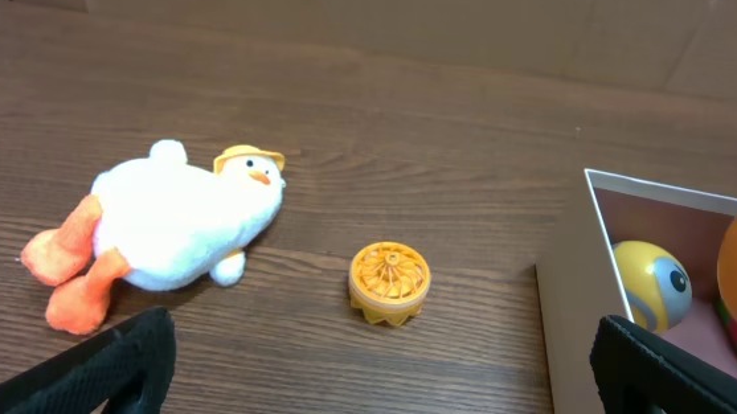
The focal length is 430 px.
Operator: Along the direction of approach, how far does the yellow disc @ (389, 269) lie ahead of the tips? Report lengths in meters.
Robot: 0.151 meters
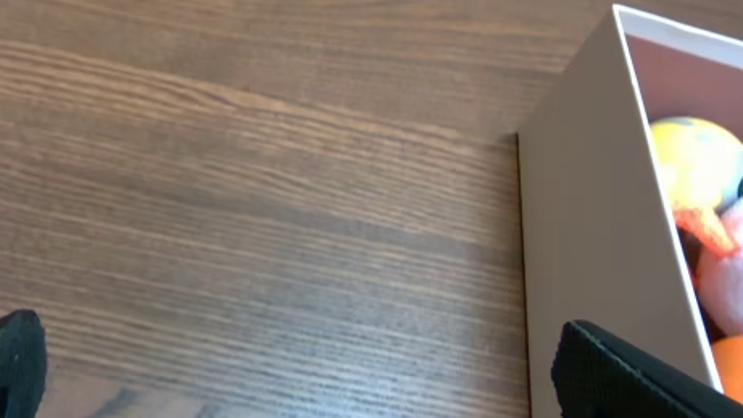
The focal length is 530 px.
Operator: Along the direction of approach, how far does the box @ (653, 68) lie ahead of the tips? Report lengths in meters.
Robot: 0.177 meters
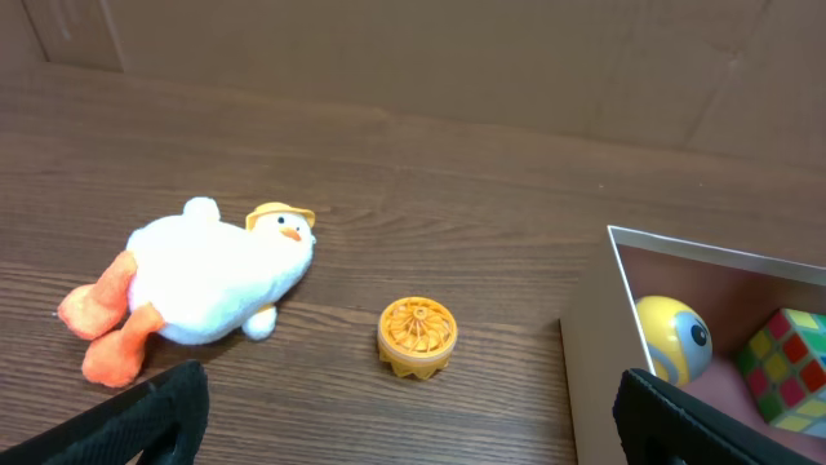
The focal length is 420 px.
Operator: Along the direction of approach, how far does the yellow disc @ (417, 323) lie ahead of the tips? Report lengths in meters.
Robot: 0.151 meters
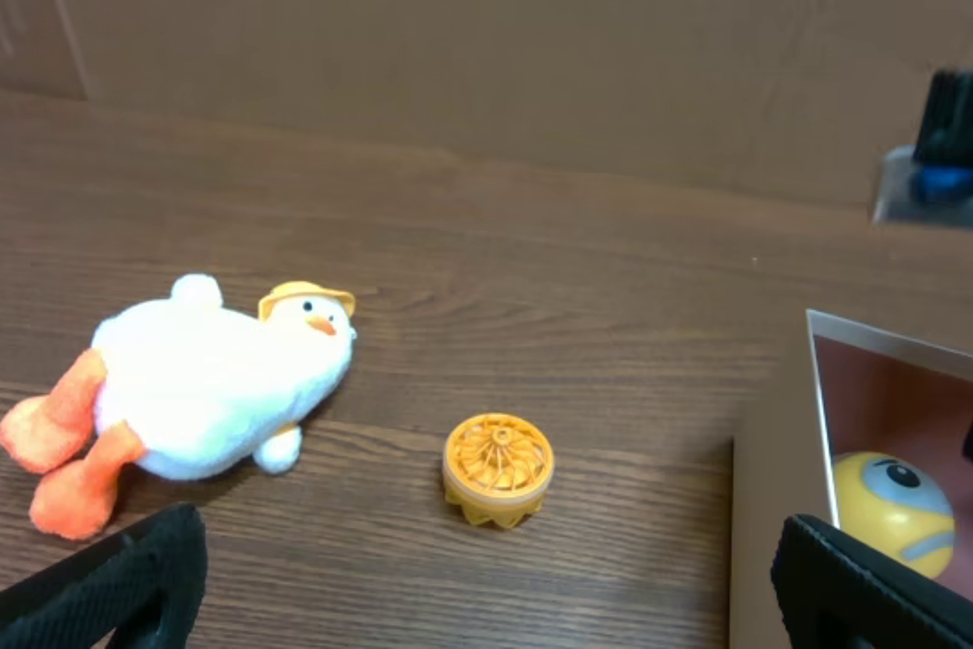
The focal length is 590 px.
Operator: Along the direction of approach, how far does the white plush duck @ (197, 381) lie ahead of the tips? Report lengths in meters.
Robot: 0.131 meters
